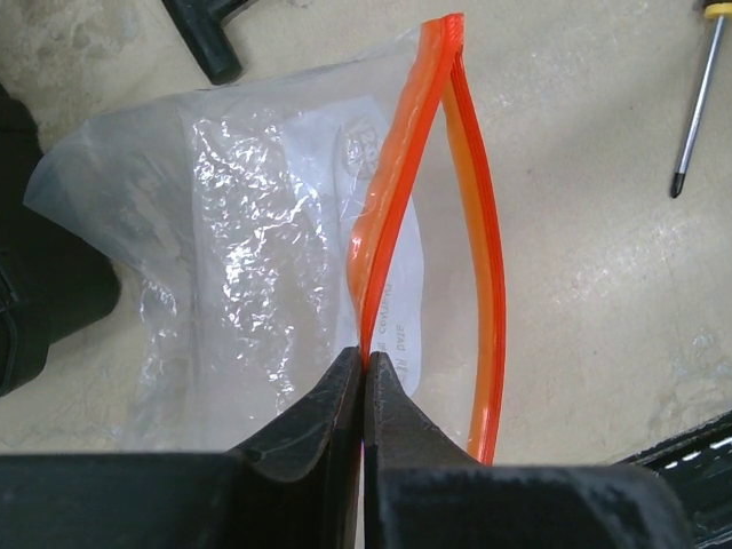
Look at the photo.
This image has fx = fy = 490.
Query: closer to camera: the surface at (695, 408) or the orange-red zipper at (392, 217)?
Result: the orange-red zipper at (392, 217)
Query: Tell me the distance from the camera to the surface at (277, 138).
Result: about 311 mm
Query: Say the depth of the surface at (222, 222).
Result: about 319 mm
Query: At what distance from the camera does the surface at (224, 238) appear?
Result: about 320 mm
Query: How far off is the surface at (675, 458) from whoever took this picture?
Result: about 321 mm
